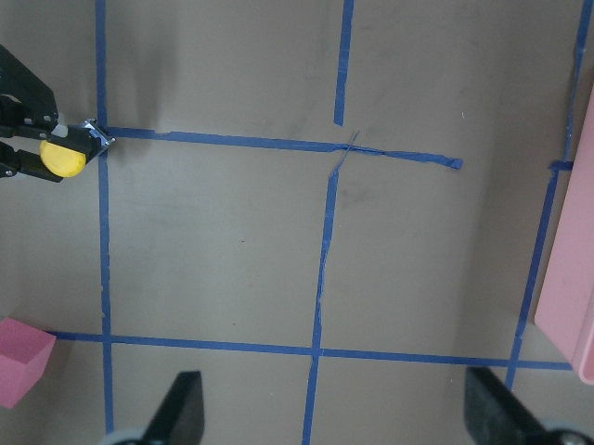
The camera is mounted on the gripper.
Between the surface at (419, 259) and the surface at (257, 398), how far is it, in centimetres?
~25cm
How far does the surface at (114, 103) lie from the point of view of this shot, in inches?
It's about 17in away.
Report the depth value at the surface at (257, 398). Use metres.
0.52m from the camera.
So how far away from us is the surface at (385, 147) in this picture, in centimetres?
It's about 45cm away.
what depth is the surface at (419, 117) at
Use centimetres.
Estimated at 44cm.
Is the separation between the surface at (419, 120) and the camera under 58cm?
Yep.
